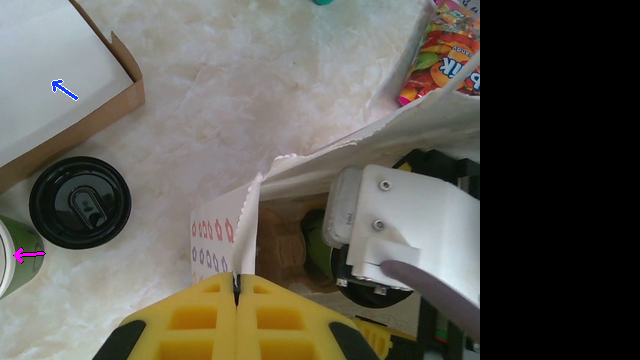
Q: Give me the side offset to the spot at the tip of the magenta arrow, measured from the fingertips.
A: Left: 161 millimetres
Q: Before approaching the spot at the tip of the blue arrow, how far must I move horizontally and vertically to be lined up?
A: Left: 193 millimetres, up: 32 millimetres
